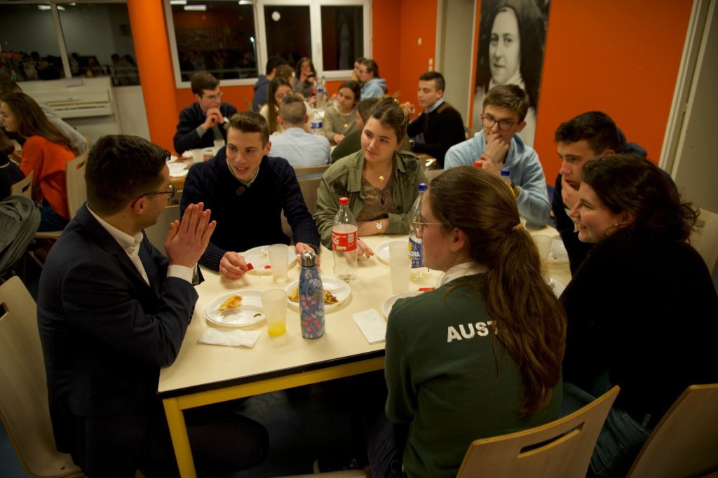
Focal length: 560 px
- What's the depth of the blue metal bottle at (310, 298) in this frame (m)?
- Approximately 1.49 metres.
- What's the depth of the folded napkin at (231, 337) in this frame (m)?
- Approximately 1.54 metres.
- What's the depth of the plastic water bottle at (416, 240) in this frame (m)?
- Approximately 1.90 metres.
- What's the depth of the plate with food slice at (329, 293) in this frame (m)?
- Approximately 1.74 metres.
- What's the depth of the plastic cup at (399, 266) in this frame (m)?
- Approximately 1.74 metres.
